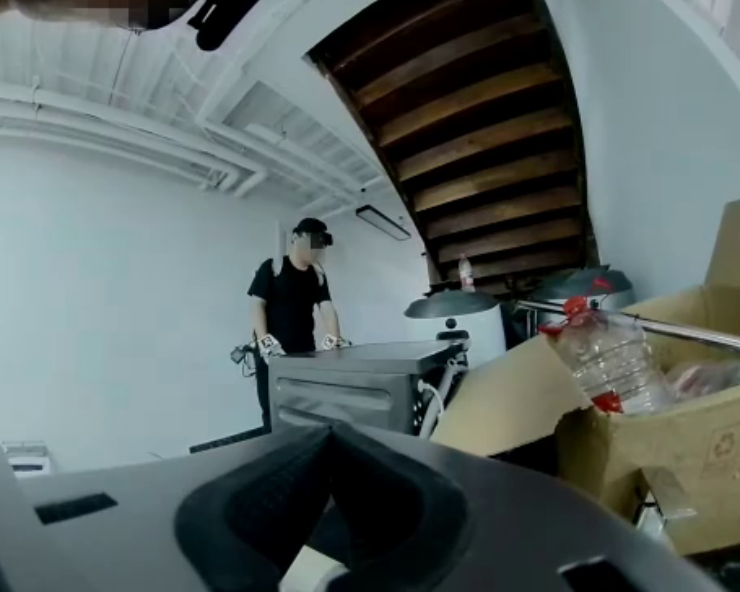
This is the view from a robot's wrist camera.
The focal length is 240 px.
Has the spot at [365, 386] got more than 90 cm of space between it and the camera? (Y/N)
N
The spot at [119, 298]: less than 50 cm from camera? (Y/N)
N
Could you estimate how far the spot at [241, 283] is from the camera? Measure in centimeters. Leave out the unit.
193.2
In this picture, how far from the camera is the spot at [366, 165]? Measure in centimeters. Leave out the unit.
234.9
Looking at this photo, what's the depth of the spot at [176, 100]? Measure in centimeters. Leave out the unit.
114.5
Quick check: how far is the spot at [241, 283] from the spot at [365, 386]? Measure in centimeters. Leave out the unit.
179.1
